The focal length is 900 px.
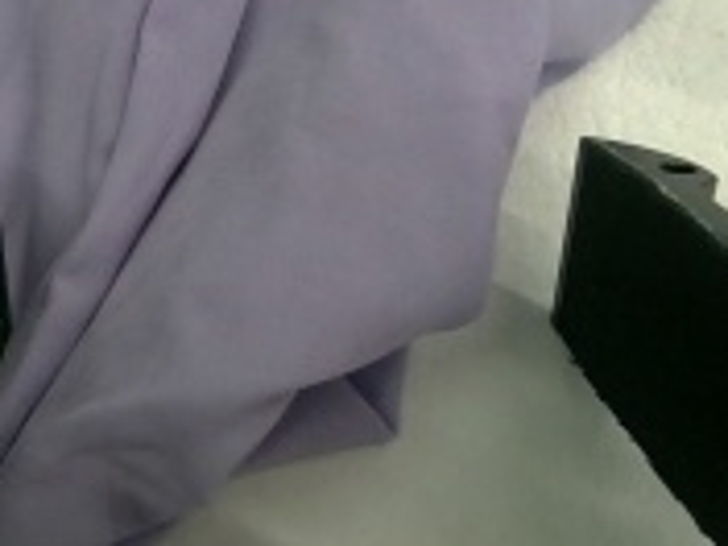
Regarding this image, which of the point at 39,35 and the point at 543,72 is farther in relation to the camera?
the point at 543,72

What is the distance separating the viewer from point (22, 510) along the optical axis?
0.074 metres

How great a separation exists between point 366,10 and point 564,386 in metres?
0.047

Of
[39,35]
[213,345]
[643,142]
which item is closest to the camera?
[213,345]

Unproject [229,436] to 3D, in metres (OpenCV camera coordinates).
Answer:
(-0.011, 0.014, 0.074)

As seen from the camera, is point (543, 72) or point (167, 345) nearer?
point (167, 345)

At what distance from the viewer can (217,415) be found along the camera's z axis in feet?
0.240

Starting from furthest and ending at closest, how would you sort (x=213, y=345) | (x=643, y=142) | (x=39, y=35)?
(x=643, y=142), (x=39, y=35), (x=213, y=345)

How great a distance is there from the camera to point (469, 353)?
0.105m

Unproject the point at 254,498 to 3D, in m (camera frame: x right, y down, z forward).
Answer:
(-0.012, 0.024, 0.098)

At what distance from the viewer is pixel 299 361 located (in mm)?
74

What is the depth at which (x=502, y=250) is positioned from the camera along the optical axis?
108 millimetres

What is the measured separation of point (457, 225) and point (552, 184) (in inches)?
1.54

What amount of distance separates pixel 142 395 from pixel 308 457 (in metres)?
0.032

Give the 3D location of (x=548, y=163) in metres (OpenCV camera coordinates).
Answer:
(0.022, -0.014, 0.116)

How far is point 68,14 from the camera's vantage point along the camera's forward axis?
0.092 m

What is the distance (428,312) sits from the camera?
0.078 meters

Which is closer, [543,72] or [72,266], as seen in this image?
[72,266]

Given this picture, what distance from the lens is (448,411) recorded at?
0.337ft

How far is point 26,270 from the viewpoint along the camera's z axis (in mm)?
89

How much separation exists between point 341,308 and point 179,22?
38mm

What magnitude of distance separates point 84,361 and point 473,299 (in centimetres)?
3.5
